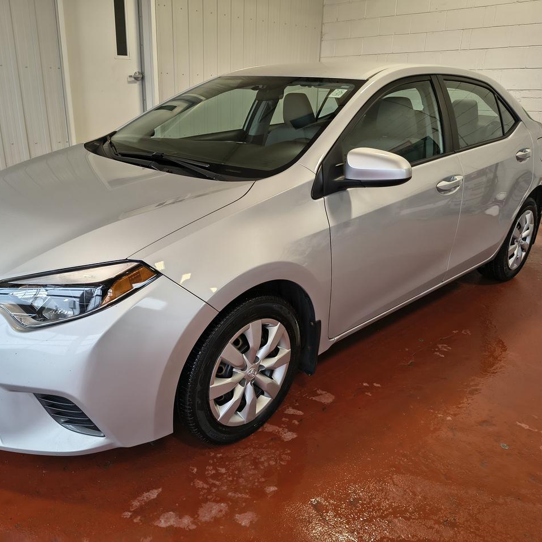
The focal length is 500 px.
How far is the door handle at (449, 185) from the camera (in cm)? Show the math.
Opposite edges: (437, 190), (463, 176)
Actual size ≈ 15.0 cm
Apparent size = √((463 - 437)² + (190 - 176)²) = 30 px
Distance from the camera = focal length × actual size / apparent size = 500 × 15.0 / 30 = 250.0 cm
